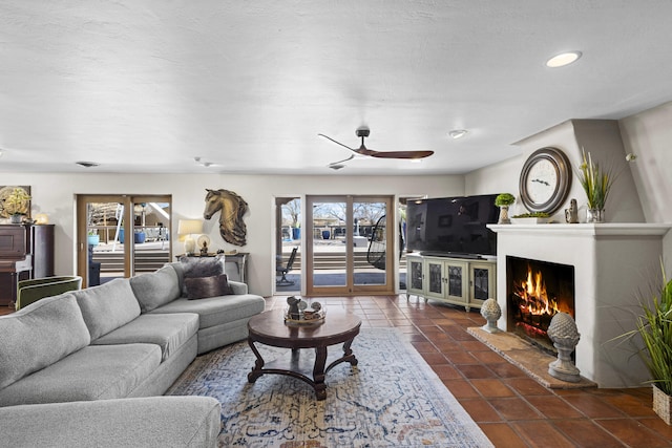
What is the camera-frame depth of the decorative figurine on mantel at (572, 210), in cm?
304.9
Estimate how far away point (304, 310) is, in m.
3.035
